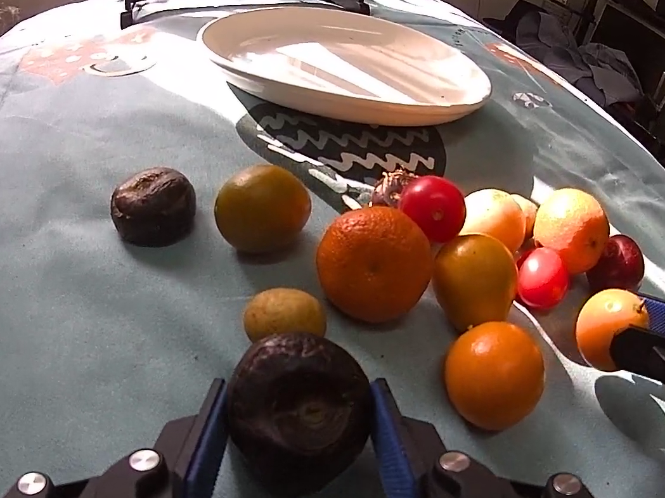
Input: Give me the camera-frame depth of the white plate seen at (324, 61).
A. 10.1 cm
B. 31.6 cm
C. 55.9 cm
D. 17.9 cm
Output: B
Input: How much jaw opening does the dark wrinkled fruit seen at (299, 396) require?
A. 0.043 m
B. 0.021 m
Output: A
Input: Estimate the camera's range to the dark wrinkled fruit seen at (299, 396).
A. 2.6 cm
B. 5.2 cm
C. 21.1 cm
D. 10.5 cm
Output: D
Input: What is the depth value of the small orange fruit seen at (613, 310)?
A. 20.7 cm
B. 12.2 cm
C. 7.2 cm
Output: B
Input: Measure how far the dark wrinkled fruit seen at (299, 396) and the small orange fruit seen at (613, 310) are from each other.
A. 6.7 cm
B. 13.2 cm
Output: B
